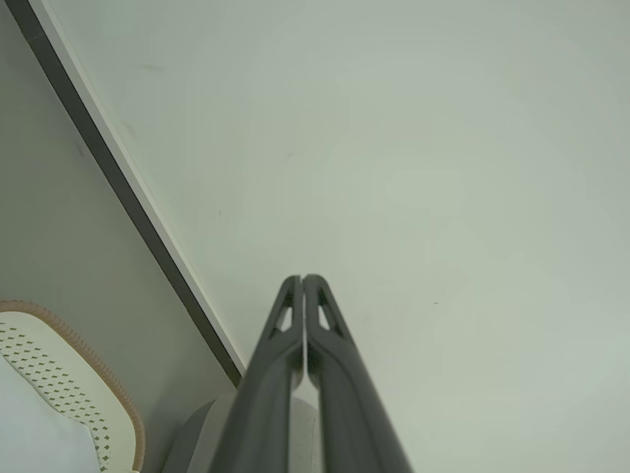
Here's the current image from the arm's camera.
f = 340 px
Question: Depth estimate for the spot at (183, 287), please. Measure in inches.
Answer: 32.0

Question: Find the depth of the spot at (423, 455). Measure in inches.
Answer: 44.6

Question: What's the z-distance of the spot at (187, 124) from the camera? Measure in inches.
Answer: 24.7

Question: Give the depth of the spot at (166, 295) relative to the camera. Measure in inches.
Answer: 31.2

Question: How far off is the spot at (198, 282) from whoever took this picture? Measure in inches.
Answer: 31.9

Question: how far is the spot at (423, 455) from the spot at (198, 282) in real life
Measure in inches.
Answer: 38.0

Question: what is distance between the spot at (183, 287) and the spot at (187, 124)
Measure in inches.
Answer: 15.3

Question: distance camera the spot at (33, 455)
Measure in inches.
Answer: 14.7

